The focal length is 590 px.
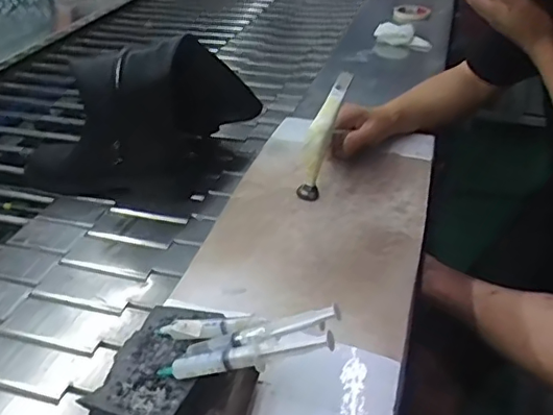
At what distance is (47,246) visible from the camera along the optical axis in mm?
799

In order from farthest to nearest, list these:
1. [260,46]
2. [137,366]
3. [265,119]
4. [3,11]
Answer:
[3,11] > [260,46] > [265,119] > [137,366]

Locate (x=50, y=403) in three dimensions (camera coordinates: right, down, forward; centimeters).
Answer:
(-22.5, 19.5, 58.9)

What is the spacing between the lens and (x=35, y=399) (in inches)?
23.36

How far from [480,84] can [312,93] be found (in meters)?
0.299

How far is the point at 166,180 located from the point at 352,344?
0.438 metres

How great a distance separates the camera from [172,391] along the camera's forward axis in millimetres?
490

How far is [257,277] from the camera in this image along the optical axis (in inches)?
25.42

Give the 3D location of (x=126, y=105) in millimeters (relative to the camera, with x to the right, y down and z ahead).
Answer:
(-216, -147, 854)

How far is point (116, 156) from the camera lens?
0.887 m

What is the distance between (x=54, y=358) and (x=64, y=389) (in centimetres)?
4.8

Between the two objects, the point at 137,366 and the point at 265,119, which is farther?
the point at 265,119

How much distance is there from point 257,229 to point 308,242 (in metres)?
0.065

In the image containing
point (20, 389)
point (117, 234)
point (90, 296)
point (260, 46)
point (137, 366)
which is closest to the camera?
point (137, 366)

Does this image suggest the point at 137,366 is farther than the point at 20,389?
No

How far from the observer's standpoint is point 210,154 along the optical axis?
100.3 centimetres

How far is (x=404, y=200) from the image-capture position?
30.60 inches

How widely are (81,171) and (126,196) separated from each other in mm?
89

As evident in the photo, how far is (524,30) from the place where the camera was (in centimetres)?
76.3

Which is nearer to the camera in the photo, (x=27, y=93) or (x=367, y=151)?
(x=367, y=151)

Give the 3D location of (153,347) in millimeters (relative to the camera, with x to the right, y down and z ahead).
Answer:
(-110, 126, 533)

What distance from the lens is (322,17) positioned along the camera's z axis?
5.375 ft
